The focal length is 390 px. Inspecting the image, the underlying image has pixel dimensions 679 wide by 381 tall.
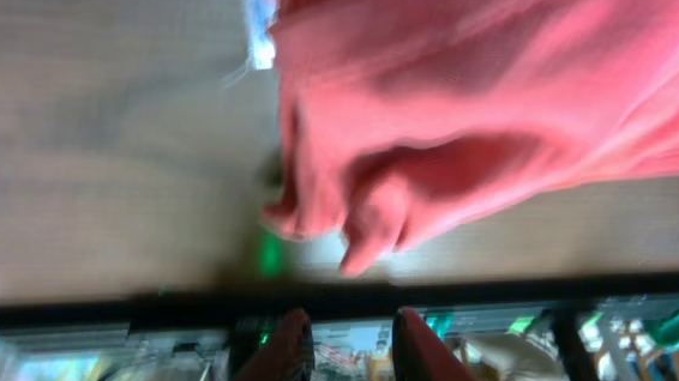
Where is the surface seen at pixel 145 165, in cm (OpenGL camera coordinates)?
(-9.4, 1.2, -19.1)

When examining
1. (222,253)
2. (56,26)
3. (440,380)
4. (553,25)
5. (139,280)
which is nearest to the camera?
(440,380)

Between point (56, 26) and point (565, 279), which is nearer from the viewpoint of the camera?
point (56, 26)

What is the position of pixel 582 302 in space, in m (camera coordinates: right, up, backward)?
(0.199, -0.092, -0.310)

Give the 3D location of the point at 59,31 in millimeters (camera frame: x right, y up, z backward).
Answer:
(-98, 55, -138)

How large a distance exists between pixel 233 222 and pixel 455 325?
0.697ft

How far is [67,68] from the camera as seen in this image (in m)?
0.150

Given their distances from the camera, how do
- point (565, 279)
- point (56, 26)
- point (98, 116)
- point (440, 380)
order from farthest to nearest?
point (565, 279)
point (98, 116)
point (56, 26)
point (440, 380)

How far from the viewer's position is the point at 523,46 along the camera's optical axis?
106mm

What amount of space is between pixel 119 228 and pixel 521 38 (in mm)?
226

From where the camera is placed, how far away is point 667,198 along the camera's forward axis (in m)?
0.233

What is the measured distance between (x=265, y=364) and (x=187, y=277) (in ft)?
0.772

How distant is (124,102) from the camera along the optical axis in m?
0.162

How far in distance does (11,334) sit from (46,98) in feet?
0.778

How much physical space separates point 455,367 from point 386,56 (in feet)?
0.281

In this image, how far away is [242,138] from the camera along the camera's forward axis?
0.181m

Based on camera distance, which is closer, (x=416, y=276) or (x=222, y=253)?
(x=222, y=253)

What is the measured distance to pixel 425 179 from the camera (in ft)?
0.506

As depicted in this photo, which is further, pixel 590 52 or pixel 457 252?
pixel 457 252

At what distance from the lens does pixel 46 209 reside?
0.699ft

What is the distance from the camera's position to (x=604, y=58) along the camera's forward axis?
10.9 centimetres

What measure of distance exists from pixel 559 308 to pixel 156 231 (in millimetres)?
311

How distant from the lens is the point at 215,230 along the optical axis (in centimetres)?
23.6
